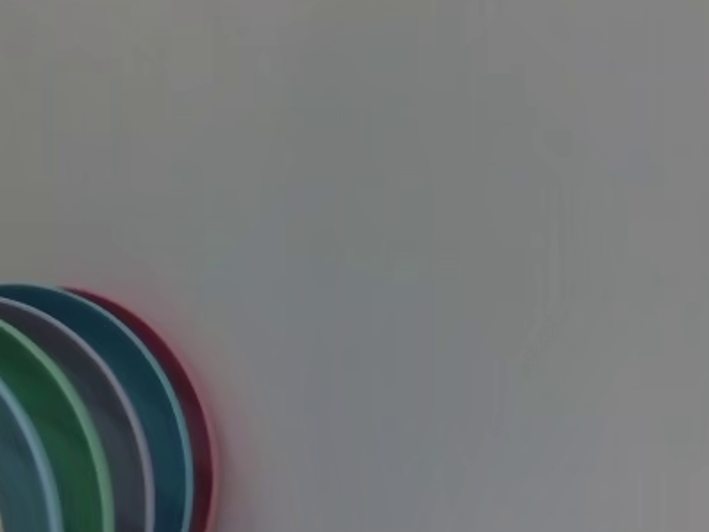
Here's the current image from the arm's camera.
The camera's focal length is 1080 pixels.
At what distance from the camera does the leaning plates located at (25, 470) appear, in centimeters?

About 43.1 cm

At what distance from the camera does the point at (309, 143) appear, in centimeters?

About 54.0 cm

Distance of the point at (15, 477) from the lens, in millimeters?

About 426 mm

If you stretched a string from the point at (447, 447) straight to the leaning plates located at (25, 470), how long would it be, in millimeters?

About 196 mm

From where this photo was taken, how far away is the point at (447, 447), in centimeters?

About 52.4 cm

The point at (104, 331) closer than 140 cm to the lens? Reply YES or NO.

YES

